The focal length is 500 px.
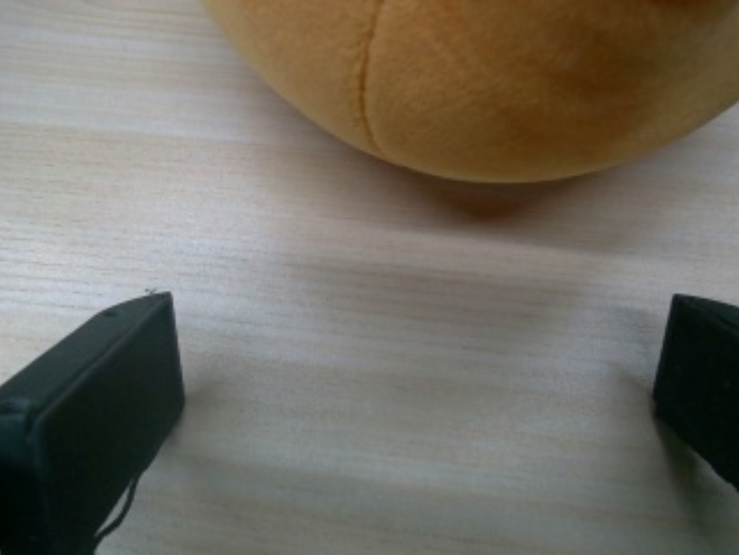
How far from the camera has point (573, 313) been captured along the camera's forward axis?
4.30 inches

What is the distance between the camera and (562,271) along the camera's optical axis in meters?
0.11

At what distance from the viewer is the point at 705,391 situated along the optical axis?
75 millimetres

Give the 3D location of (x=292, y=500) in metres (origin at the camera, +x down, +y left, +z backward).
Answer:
(0.041, 0.014, -0.092)

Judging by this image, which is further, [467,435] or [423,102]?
[467,435]

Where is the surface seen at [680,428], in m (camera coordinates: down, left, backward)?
(0.025, -0.052, -0.083)

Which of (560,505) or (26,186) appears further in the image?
(26,186)

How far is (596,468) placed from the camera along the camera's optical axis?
9.5 cm

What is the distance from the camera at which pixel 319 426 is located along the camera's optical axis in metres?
0.10

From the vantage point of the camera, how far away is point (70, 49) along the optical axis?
0.487ft

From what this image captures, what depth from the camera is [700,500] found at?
0.09m

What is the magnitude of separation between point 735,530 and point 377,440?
0.218 feet

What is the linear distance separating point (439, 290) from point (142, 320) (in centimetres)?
6.3

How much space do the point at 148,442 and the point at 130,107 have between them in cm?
10.1

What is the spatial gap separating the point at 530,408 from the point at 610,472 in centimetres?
1.8

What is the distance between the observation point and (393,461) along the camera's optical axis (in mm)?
96
